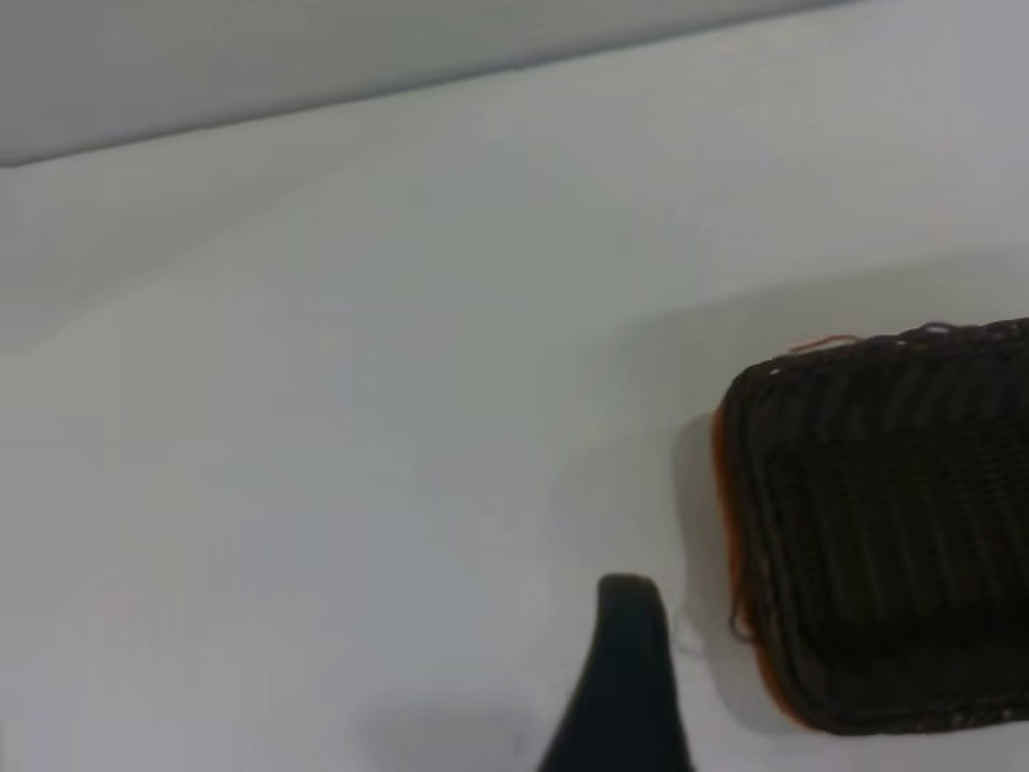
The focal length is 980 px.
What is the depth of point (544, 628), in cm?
60.5
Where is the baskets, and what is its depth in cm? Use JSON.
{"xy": [899, 515], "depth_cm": 58.1}
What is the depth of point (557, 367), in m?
0.662
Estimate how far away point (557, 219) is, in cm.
69.9
